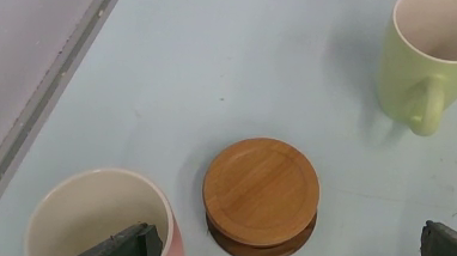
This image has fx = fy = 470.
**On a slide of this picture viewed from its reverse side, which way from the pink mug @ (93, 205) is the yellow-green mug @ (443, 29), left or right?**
left

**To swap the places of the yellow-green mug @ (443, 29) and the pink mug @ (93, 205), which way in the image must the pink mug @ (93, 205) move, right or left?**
right

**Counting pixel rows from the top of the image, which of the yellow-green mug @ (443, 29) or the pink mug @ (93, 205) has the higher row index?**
the pink mug

